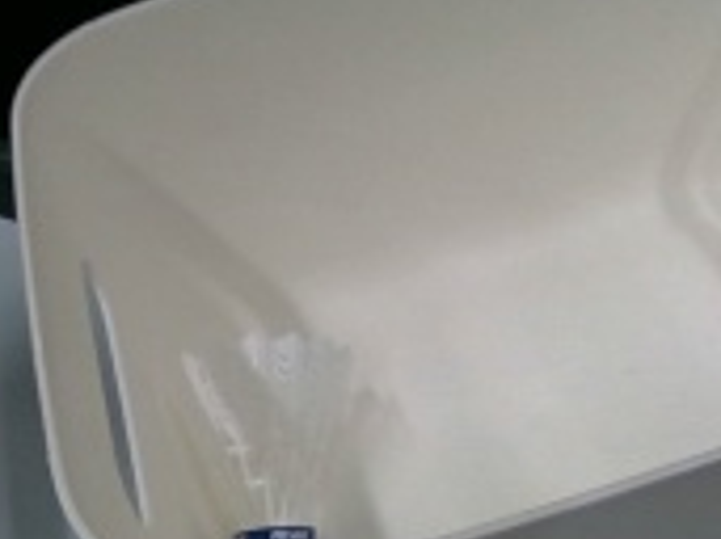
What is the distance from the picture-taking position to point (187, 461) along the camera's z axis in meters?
0.277

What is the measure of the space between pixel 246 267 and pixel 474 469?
109 mm

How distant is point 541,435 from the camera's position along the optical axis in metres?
0.321

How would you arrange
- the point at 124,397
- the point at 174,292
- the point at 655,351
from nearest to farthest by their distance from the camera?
1. the point at 124,397
2. the point at 174,292
3. the point at 655,351

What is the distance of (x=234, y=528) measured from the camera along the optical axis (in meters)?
0.291

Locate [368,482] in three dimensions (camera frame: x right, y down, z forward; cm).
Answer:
(0.2, 7.3, 31.7)

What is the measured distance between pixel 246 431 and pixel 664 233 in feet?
0.594

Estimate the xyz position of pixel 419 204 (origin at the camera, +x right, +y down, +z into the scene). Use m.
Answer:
(0.021, -0.025, 0.350)

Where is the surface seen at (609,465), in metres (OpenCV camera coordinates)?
(0.081, 0.065, 0.312)

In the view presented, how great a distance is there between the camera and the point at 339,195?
33.5 cm

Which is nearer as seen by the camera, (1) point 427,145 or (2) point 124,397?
(2) point 124,397

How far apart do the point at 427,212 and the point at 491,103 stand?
1.91 inches

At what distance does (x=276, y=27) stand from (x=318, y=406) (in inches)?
5.26

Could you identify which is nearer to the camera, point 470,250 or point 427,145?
point 427,145

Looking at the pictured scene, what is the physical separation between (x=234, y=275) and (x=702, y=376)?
6.64 inches

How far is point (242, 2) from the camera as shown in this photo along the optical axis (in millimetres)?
269

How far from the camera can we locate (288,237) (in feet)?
1.116

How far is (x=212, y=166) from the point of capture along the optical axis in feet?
1.001

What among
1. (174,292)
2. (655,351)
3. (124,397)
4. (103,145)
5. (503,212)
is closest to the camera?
(124,397)

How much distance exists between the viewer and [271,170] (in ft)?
1.037

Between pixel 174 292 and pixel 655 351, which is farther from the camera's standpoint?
pixel 655 351

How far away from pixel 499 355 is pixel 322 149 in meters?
0.101

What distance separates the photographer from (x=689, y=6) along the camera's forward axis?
12.97 inches
